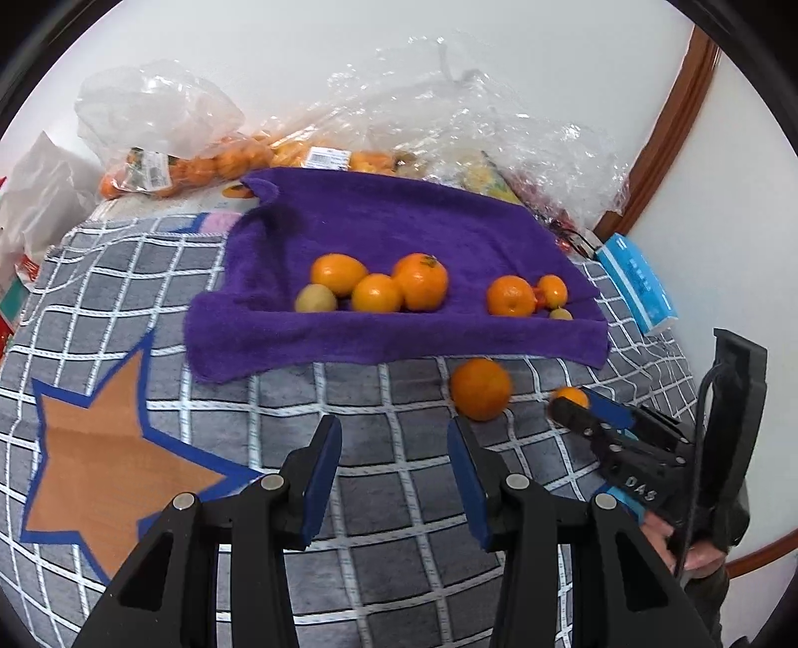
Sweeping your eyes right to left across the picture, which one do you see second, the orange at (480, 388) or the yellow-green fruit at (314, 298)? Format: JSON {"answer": "the yellow-green fruit"}
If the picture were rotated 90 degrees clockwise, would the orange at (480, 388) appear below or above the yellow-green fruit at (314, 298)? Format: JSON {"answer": "below"}
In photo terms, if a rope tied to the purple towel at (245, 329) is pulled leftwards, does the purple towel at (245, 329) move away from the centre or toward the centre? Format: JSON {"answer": "away from the centre"}
